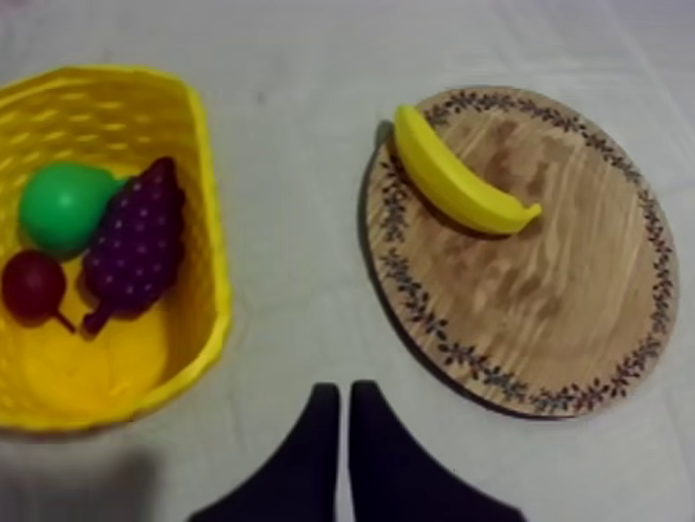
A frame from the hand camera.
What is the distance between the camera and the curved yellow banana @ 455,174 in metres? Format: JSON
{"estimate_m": 0.380}
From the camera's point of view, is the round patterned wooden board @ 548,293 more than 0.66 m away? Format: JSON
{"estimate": false}
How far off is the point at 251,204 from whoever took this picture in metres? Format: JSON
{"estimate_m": 0.416}
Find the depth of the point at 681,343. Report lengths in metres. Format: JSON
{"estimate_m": 0.396}
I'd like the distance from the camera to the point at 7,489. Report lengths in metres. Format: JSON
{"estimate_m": 0.315}
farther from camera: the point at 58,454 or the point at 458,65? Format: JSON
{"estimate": "point at 458,65"}
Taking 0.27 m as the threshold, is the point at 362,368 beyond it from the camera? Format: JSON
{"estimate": true}
